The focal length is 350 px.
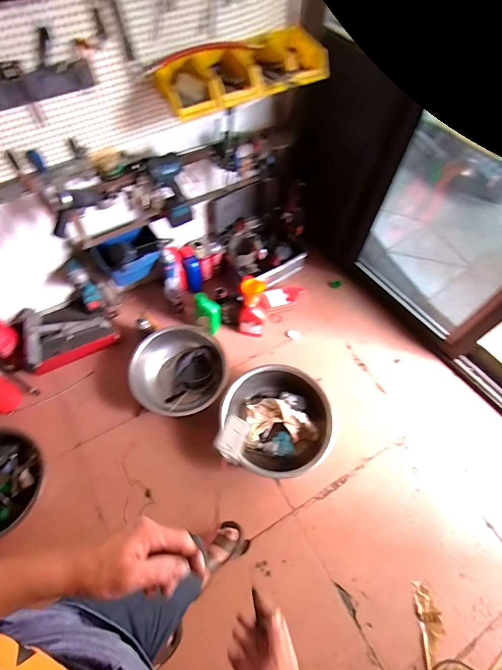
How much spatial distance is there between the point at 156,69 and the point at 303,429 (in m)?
1.21

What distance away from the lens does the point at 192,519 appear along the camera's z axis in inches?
50.88

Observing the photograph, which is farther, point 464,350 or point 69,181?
point 464,350

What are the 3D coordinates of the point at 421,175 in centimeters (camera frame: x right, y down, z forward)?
(82.9, -77.5, 171.4)

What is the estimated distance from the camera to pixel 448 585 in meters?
1.15

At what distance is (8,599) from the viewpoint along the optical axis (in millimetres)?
335

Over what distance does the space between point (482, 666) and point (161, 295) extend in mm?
1732

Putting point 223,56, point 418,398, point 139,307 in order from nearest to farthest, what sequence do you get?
point 223,56 → point 418,398 → point 139,307

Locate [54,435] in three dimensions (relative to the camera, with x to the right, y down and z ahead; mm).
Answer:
(-763, 390, 1375)

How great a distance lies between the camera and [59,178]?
103.0 cm

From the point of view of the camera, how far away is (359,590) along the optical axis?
1144 mm

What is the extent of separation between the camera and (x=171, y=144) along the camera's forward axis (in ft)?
3.83

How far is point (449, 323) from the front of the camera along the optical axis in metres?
1.55

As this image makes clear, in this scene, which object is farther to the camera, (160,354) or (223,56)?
(160,354)

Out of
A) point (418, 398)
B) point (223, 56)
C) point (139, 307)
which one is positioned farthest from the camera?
point (139, 307)

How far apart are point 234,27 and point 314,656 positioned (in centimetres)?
181.9

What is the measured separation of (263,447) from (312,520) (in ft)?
0.97

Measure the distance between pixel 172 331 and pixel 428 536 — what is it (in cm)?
118.7

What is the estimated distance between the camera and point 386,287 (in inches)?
65.53

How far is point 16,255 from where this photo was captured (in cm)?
121.5

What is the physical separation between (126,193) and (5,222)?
37.0 cm

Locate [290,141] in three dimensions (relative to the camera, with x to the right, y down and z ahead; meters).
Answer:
(0.157, -0.767, 1.403)

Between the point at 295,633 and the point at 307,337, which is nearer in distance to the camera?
the point at 295,633
